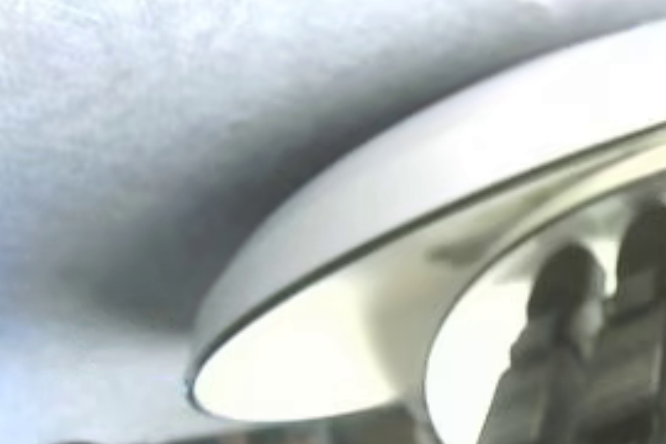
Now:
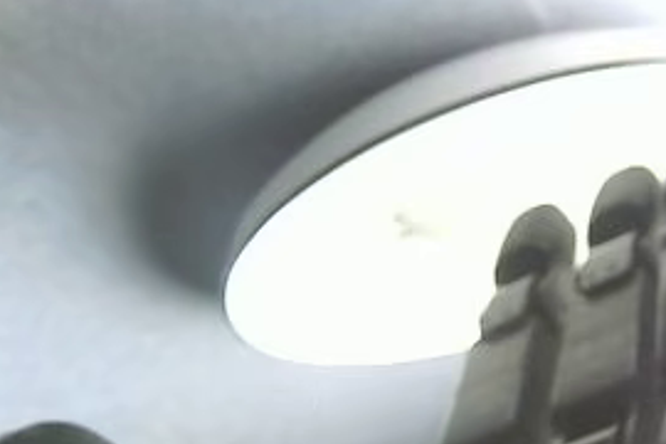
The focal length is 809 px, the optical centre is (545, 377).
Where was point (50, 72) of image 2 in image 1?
out of view
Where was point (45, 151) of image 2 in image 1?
out of view
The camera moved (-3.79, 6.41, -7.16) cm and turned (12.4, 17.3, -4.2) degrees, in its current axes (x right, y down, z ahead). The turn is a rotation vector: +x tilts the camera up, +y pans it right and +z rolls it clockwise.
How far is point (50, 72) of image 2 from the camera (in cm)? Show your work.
In image 1: out of view, so can't triangulate
Depth ≈ 17.0 cm
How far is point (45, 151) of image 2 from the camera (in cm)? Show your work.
In image 1: out of view, so can't triangulate
Depth ≈ 19.2 cm
